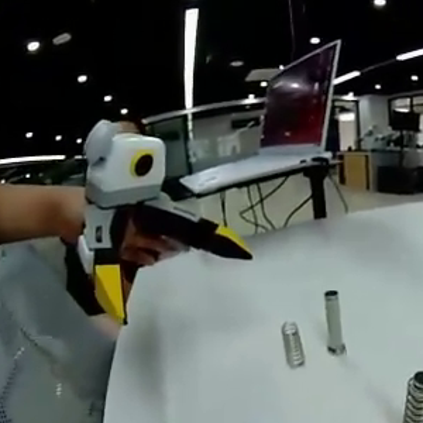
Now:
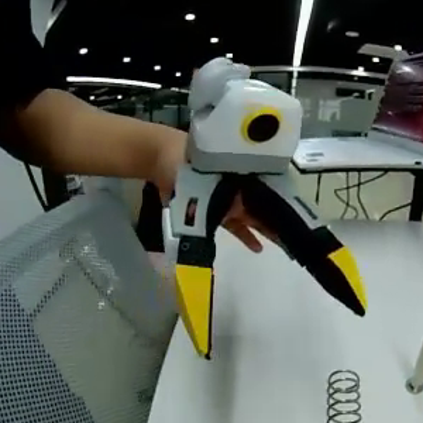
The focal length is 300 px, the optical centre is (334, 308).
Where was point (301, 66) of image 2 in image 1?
[194, 108]
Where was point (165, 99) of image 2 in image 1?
[71, 169]
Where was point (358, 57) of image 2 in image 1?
[247, 85]
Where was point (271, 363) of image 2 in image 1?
[199, 365]
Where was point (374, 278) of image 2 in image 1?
[284, 274]
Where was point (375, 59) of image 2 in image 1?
[263, 84]
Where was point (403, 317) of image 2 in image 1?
[316, 297]
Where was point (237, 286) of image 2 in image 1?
[161, 314]
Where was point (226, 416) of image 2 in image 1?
[166, 420]
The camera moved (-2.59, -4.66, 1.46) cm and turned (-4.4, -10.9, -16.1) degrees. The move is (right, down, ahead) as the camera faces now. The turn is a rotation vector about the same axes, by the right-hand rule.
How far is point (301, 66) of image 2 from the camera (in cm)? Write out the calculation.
In image 1: (194, 108)
Lens distortion: too large to triangulate
Depth by eye ≈ 430.4 cm
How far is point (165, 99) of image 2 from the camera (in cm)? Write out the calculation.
In image 1: (71, 169)
Lens distortion: too large to triangulate
Depth by eye ≈ 391.5 cm
